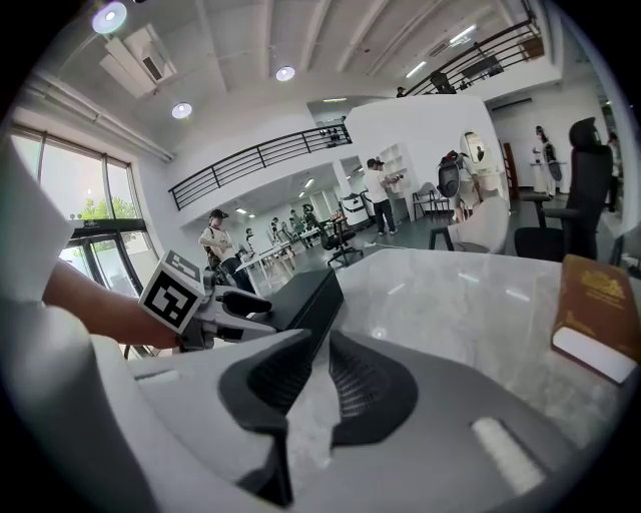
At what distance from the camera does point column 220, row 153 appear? 3.68 metres
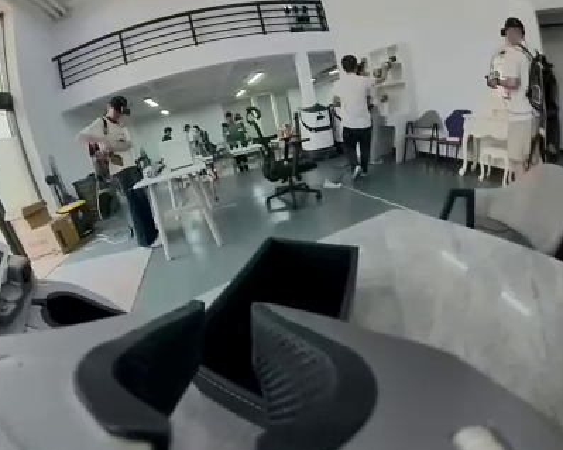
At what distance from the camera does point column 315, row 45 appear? 3.94 metres
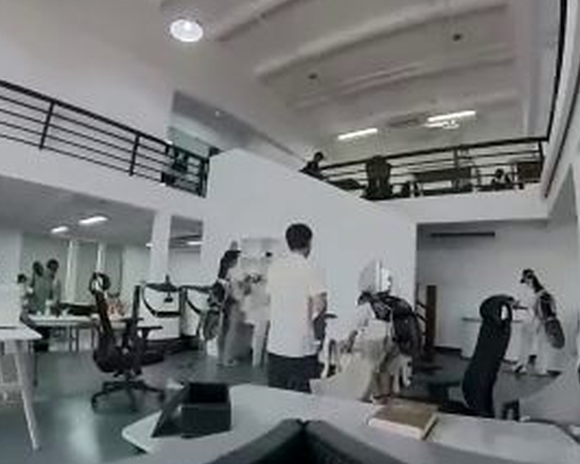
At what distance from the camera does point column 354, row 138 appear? 9.83 metres
